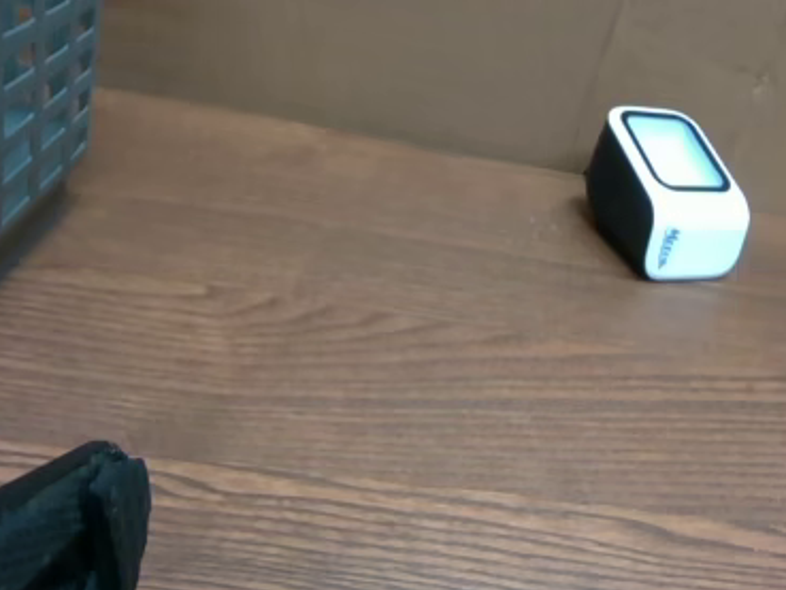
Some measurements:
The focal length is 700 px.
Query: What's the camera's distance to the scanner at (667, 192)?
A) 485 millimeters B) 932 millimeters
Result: A)
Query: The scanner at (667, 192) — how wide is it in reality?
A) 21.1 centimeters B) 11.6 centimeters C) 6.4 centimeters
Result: B)
